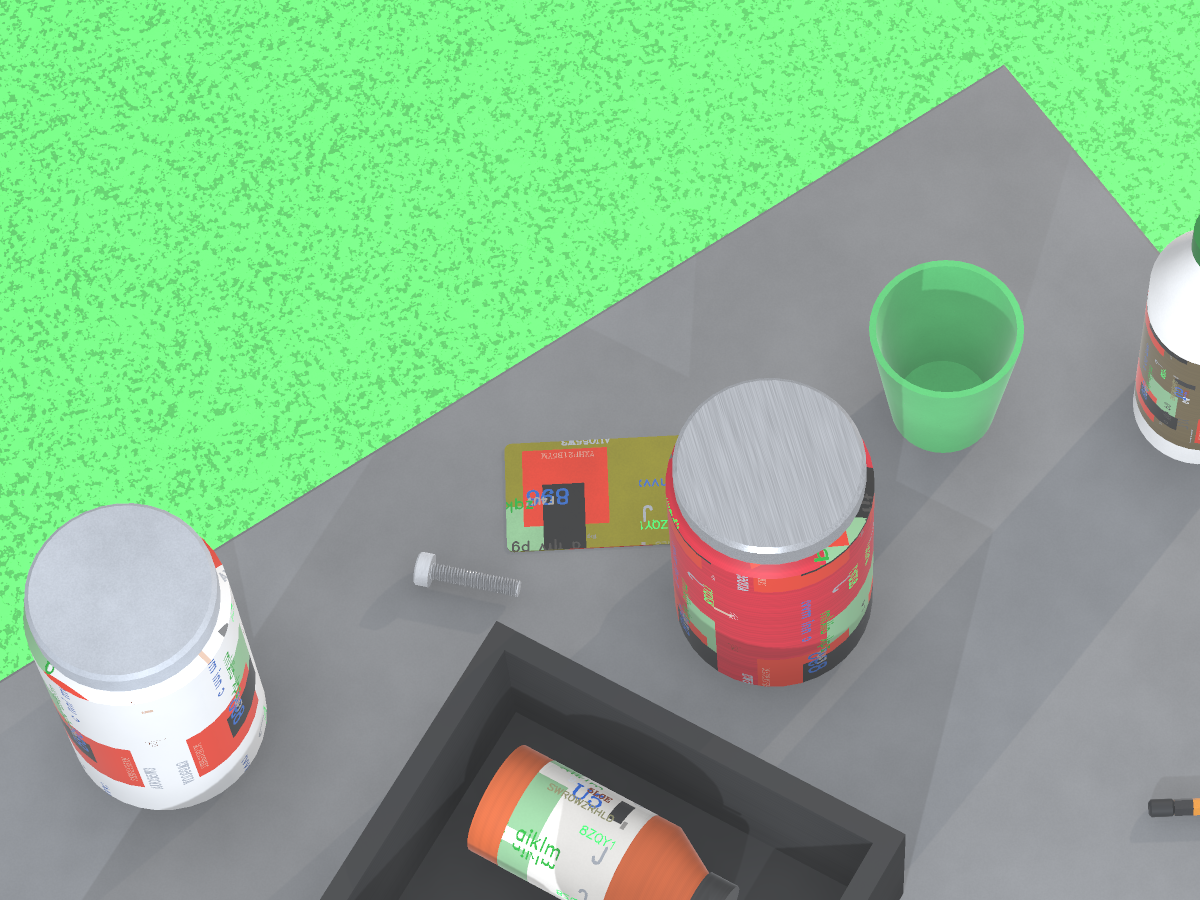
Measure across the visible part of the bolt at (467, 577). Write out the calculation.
Actual span ≈ 4.8 cm
Endpoints: (415, 567), (520, 588)
Apparent span = √((520 − 415)² + (588 − 567)²) = 107 px
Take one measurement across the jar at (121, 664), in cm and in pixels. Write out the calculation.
Actual span ≈ 8.6 cm
Endpoints: (47, 689), (242, 624)
Apparent span = √((242 − 47)² + (689 − 624)²) = 206 px
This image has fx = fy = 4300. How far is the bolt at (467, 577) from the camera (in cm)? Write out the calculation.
Distance = focal length × actual span ÷ apparent span = 4300 × 4.8 ÷ 107 = 192.9 cm
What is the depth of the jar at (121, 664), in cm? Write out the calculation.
Distance = focal length × actual span ÷ apparent span = 4300 × 8.6 ÷ 206 = 179.5 cm
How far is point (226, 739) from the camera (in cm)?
186.1
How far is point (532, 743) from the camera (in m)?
1.905
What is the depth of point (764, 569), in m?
1.798
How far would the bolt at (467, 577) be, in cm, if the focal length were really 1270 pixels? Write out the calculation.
Distance = focal length × actual span ÷ apparent span = 1270 × 4.8 ÷ 107 = 57.0 cm
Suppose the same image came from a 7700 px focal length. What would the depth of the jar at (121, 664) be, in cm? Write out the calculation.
Distance = focal length × actual span ÷ apparent span = 7700 × 8.6 ÷ 206 = 321.5 cm
